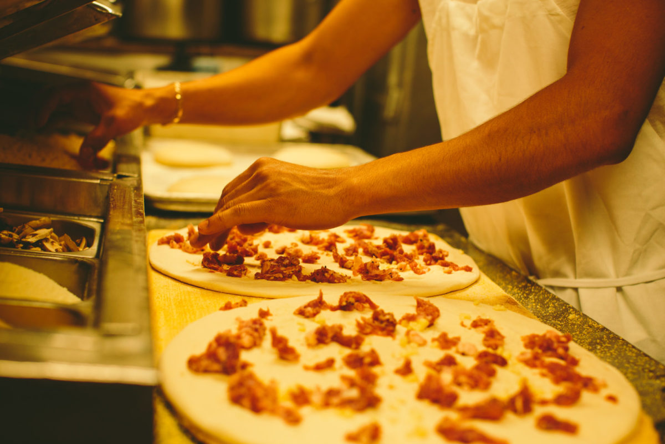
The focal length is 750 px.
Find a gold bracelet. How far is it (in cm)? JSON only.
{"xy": [177, 102], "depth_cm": 104.5}
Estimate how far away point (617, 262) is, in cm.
82.2
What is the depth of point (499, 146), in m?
0.73
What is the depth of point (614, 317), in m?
0.81
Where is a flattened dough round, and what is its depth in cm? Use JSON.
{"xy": [290, 289], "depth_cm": 80.0}
